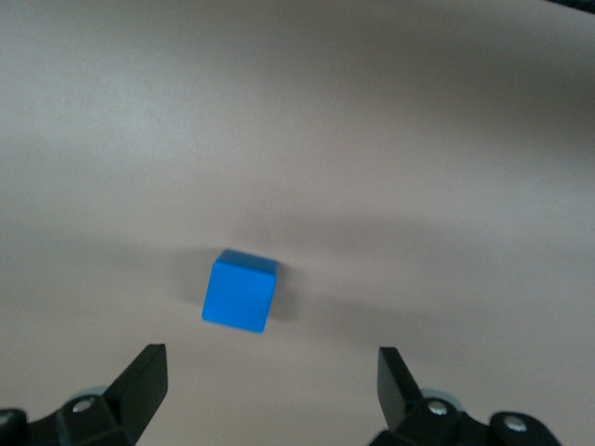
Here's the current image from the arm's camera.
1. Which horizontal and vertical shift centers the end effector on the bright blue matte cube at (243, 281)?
Left 32 millimeters, up 2 millimeters
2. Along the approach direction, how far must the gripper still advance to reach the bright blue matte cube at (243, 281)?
Approximately 119 millimeters
